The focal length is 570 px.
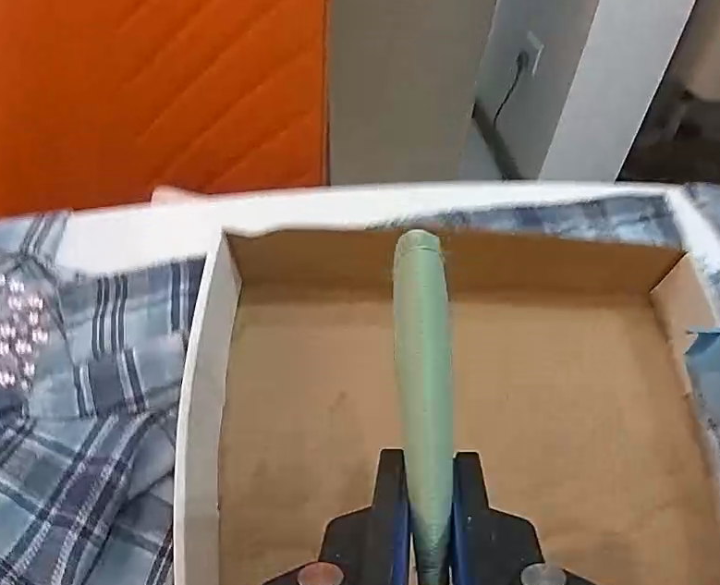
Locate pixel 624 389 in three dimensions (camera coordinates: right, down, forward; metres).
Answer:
(0.130, 0.048, 0.256)

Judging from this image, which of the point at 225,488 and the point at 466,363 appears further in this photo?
the point at 466,363

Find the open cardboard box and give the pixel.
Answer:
(618, 444)

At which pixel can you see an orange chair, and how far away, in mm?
[156, 29], 427 mm

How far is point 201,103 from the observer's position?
0.466 metres

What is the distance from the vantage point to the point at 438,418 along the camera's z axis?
10.2 cm

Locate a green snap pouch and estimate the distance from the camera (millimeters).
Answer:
(421, 380), 104 millimeters

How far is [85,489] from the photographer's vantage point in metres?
0.202

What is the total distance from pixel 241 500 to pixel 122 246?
16.2 cm

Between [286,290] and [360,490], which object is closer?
[360,490]

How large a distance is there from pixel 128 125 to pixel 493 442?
435 mm

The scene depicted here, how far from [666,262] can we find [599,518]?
140 millimetres

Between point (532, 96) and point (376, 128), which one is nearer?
point (376, 128)

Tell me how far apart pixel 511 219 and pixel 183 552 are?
0.259 m

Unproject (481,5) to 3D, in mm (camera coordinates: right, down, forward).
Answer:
(194, -493, 866)

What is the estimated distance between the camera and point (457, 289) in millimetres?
280

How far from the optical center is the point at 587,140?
4.070ft

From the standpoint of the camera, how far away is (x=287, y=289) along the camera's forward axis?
27.6 centimetres

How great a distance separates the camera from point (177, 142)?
1.627 ft

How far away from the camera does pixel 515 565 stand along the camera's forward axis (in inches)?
3.10
